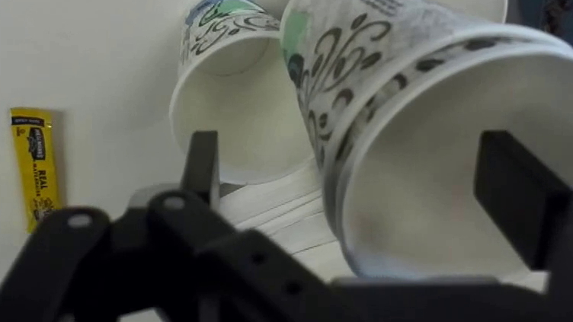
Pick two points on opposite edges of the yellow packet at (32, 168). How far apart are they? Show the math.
Real span ≈ 2.7 cm
Edge pixels: (18, 171), (57, 165)
Span in the image = √((57 - 18)² + (171 - 165)²) = 39 px
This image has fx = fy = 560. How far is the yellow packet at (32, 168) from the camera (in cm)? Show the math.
Depth = focal length · real span / span in the image = 560 · 2.7 / 39 = 38.8 cm
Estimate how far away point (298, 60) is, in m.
0.22
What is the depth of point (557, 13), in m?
0.41
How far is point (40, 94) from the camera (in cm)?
37.0
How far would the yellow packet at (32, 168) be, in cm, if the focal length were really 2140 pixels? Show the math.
Depth = focal length · real span / span in the image = 2140 · 2.7 / 39 = 148.2 cm
